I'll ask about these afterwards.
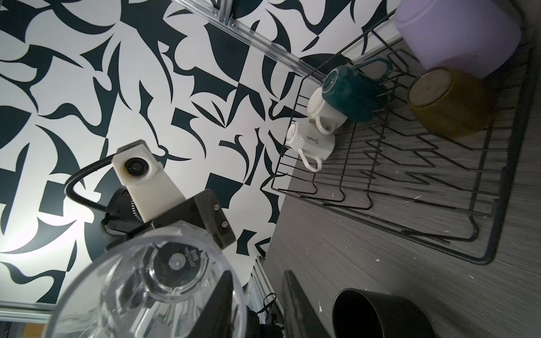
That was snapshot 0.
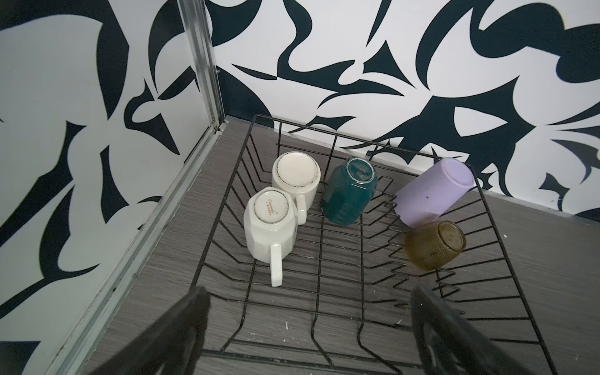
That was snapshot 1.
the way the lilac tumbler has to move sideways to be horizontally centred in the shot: left.
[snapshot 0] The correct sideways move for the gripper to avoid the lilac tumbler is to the left.
